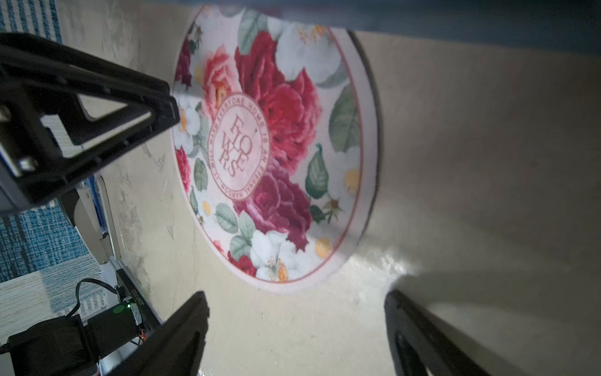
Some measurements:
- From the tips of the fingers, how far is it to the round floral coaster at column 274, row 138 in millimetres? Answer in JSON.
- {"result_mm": 83}
